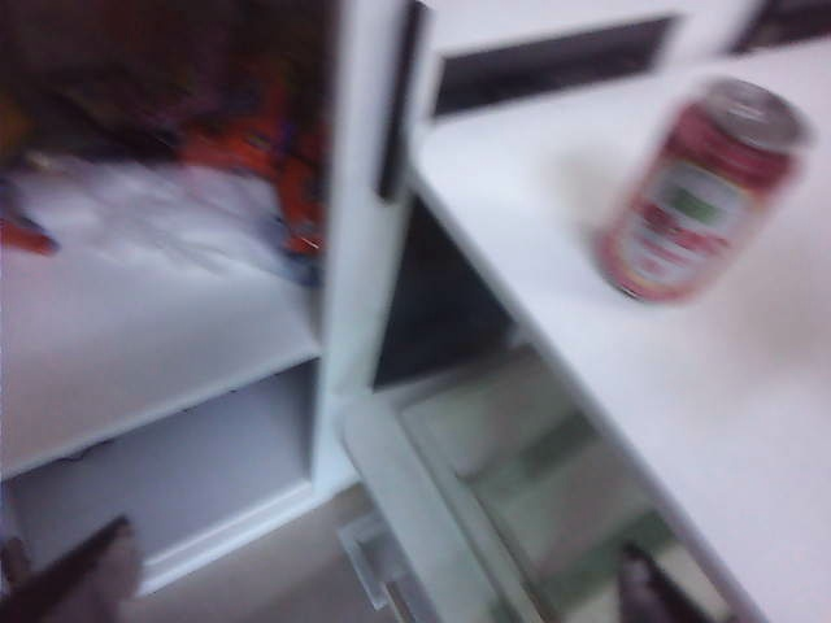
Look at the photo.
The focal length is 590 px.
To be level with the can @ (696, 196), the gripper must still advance 0.22 meters.
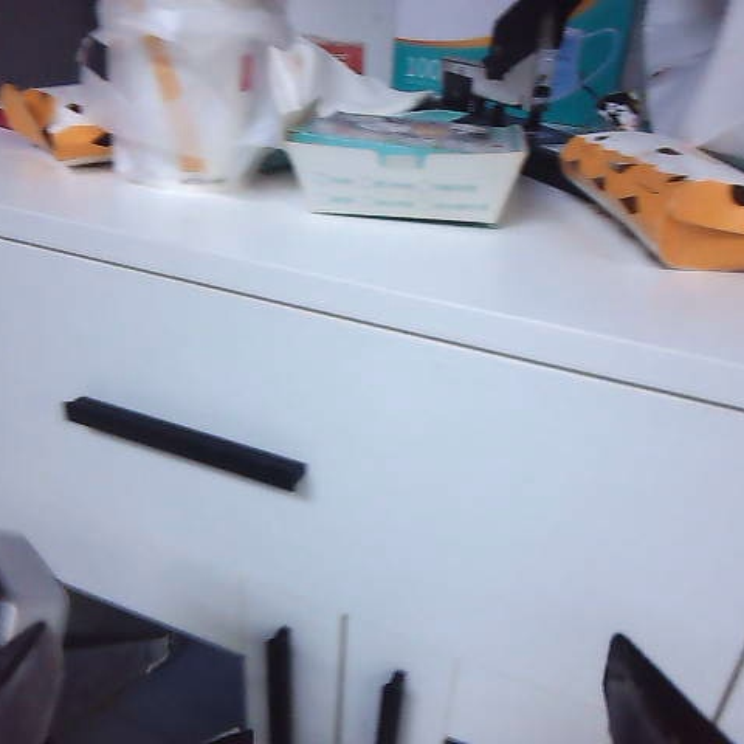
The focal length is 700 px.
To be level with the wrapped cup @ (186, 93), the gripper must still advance 0.34 meters.
